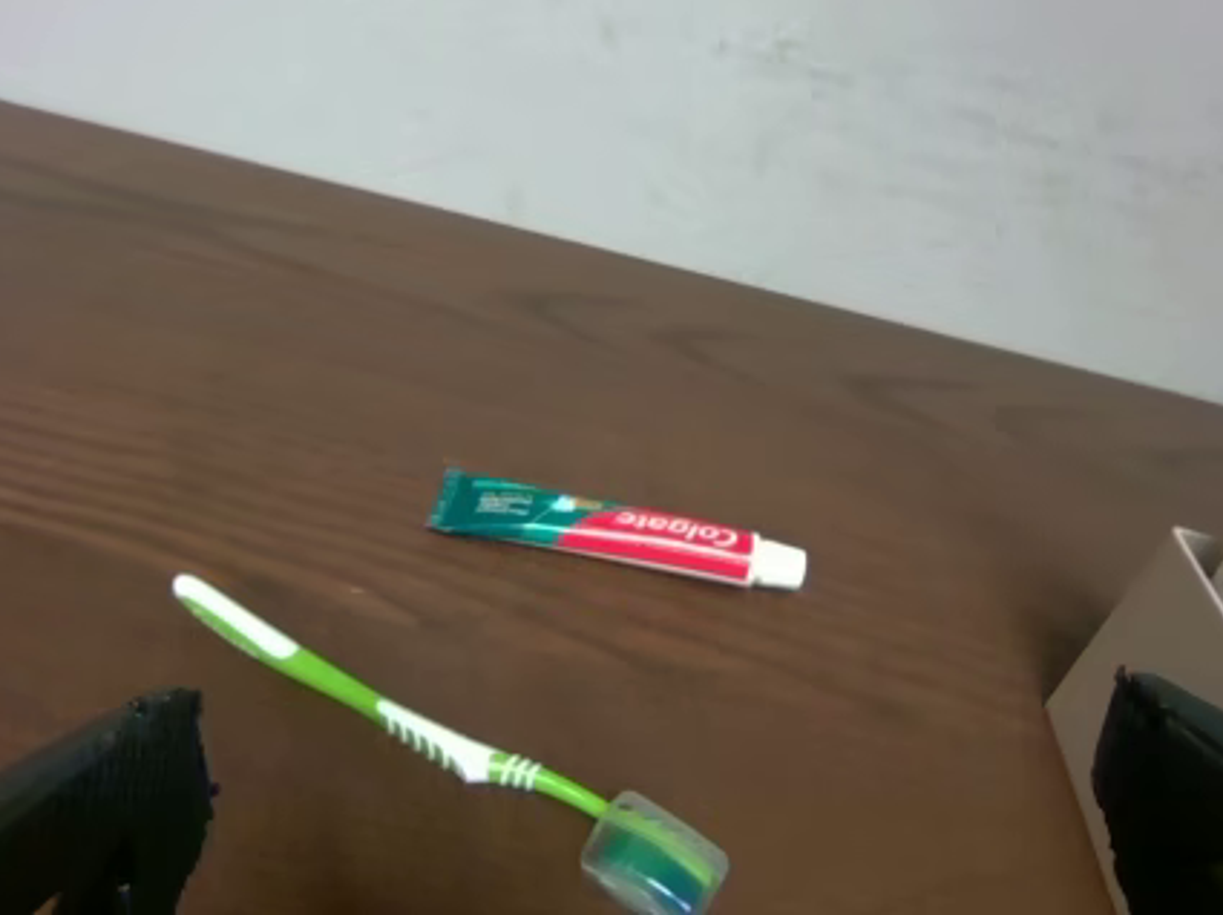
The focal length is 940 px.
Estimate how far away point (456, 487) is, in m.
0.365
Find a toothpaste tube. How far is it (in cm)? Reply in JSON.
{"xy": [502, 510], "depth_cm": 36.1}
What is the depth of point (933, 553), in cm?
42.5
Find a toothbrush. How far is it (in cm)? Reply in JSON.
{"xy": [657, 861], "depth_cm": 25.2}
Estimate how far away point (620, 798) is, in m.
0.268
